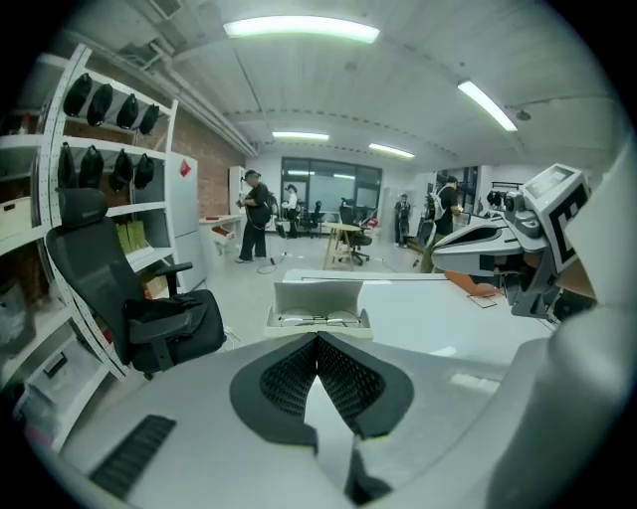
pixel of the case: (319, 304)
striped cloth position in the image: Not in view
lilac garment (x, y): Not found
